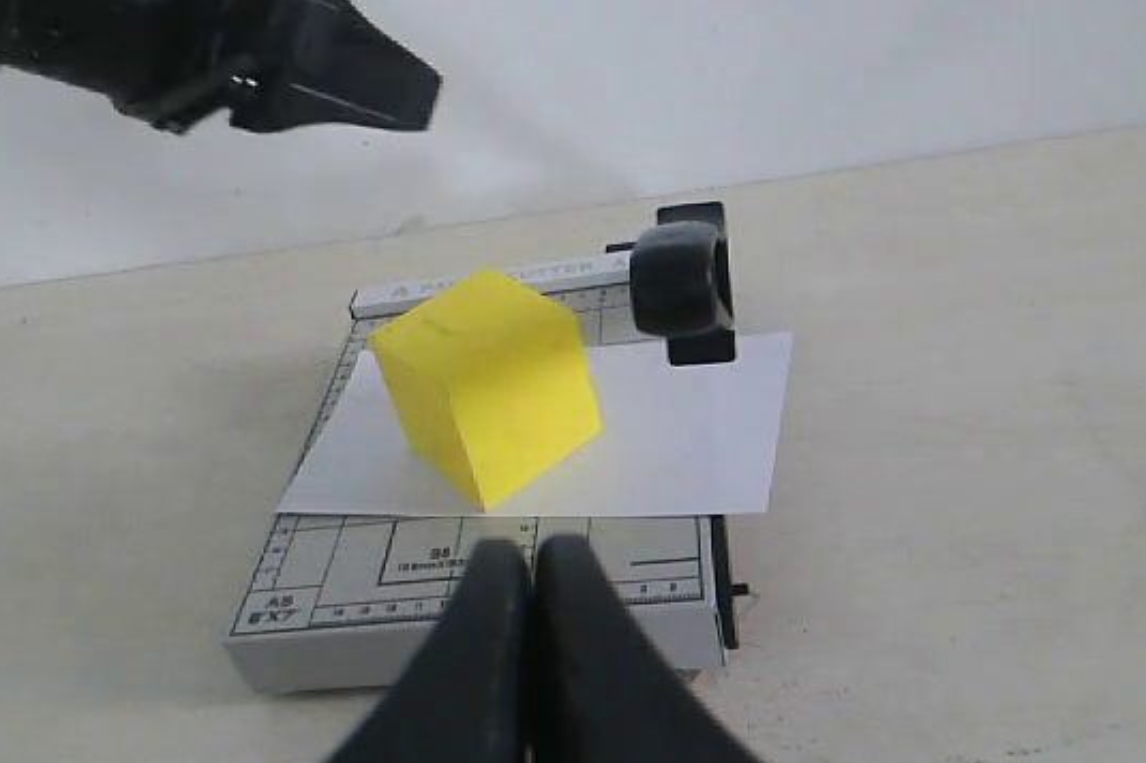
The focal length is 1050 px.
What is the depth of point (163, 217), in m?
0.730
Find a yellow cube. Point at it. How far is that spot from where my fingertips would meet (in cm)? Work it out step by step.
Where the fingertips would meet: at (529, 608), depth: about 12.0 cm
Yellow cube: at (483, 365), depth: about 39.0 cm
Ahead = object depth - fingertip depth = 39.0 - 12.0 = 27.0 cm
Right of the fingertips: about -1.8 cm
Down from the fingertips: about -1.8 cm
Straight-line distance = sqrt(ahead^2 + right^2 + down^2) = sqrt(27.0^2 + (-1.8)^2 + (-1.8)^2) = 27.1 cm
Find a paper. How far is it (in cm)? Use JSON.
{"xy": [692, 434], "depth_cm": 42.4}
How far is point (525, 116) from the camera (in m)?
0.655
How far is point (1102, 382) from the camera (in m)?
0.452
